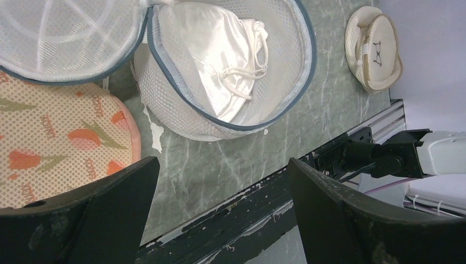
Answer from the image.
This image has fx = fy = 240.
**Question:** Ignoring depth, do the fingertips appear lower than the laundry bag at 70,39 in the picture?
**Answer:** Yes.

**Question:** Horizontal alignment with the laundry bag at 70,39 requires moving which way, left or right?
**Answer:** Hmm, left.

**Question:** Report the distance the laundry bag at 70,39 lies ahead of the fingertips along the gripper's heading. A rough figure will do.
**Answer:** That'd be 10 centimeters.

